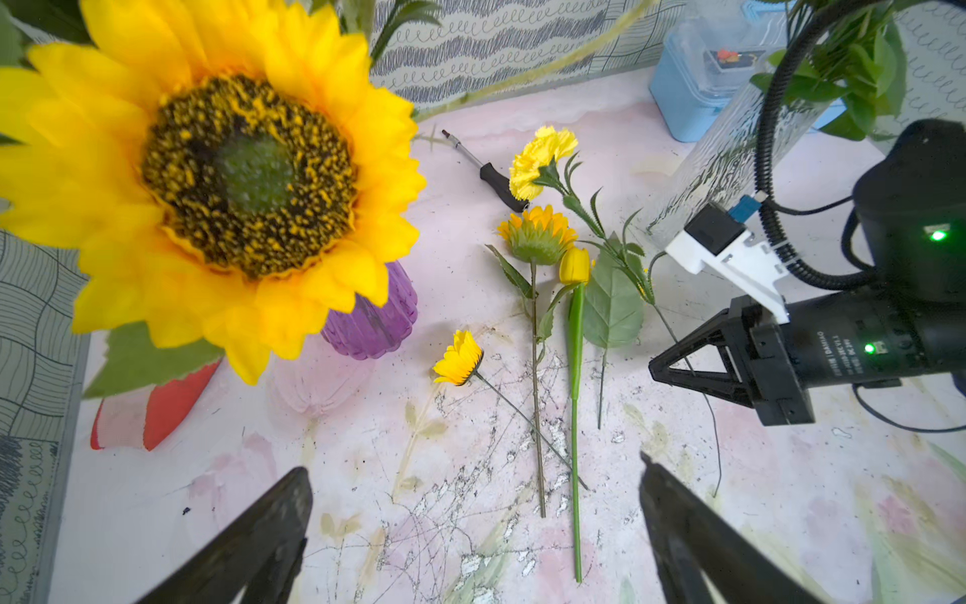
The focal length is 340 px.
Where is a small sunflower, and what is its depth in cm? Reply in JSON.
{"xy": [458, 366], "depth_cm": 32.4}
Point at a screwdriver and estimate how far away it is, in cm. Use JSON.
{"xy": [491, 177], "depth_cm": 46.7}
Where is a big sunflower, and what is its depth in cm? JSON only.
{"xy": [213, 160], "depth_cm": 8.8}
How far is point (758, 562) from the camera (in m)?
0.062
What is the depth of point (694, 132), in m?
0.505
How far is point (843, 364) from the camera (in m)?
0.215
